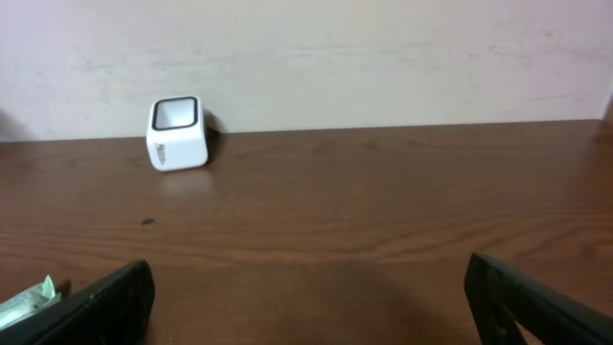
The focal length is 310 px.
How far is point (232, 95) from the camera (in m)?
0.575
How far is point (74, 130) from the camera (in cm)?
62.4
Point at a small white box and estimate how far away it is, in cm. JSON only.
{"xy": [177, 128], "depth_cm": 47.5}
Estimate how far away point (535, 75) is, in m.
0.537
